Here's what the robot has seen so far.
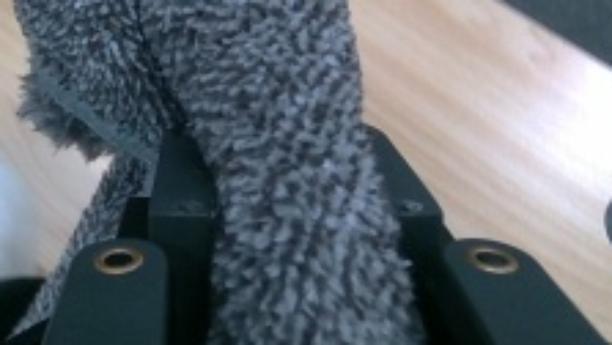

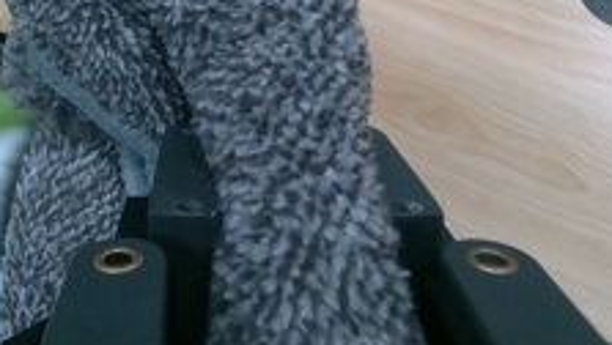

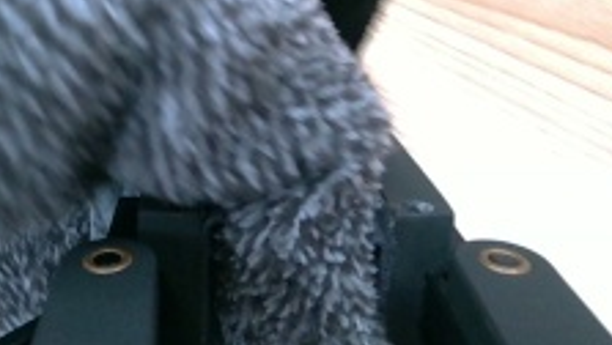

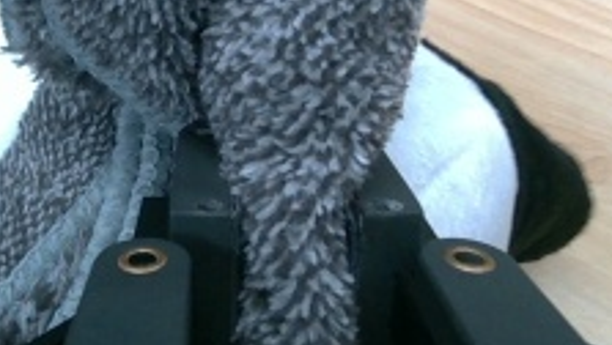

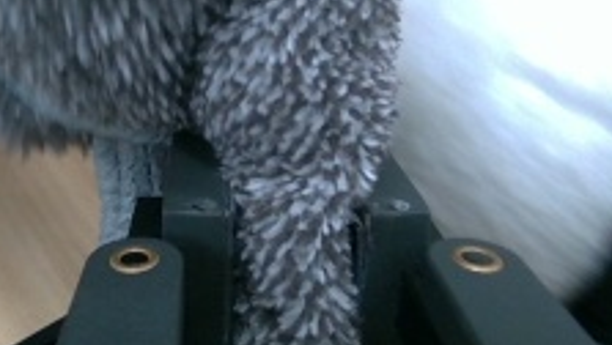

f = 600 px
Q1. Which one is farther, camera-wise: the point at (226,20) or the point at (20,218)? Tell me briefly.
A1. My answer is the point at (20,218).

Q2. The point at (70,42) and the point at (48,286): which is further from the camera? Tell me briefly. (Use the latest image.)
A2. The point at (48,286) sits farther back.

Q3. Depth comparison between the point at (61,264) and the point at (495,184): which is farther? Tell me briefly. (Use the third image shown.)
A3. Farther: the point at (495,184)

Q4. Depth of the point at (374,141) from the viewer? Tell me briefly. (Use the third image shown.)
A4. It's about 8.5 cm away.

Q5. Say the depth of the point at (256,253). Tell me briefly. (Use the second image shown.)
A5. About 7.7 cm from the camera.

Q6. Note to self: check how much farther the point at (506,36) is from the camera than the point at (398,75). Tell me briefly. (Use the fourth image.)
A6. It's 20.0 cm deeper.

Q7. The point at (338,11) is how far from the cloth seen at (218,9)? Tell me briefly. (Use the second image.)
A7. Roughly 2.0 cm in a straight line.

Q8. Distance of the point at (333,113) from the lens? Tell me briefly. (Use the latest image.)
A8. Its depth is about 7.9 cm.

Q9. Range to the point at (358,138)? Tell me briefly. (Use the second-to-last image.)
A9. I'd say 8.5 cm.

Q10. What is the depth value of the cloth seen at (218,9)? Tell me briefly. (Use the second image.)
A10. Estimated at 9.4 cm.

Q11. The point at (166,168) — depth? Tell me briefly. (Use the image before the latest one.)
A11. 9.8 cm from the camera.

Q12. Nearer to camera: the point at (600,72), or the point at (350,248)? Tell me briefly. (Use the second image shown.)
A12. The point at (350,248), by the look of it.

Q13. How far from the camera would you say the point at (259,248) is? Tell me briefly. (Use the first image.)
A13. It's roughly 7.8 cm from the lens.

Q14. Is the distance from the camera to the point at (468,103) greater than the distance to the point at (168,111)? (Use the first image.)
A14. Yes

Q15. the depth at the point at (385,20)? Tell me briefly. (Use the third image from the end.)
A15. Roughly 19.0 cm from the viewpoint.

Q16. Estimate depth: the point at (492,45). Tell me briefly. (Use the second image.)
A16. Somewhere near 27.0 cm.

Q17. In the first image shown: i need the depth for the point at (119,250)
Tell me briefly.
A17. Around 7.3 cm.

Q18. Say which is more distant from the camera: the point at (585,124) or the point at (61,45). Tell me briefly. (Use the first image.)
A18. The point at (585,124) lies farther out.

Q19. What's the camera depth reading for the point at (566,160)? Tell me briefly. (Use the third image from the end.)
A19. The camera is 16.8 cm from the point at (566,160).

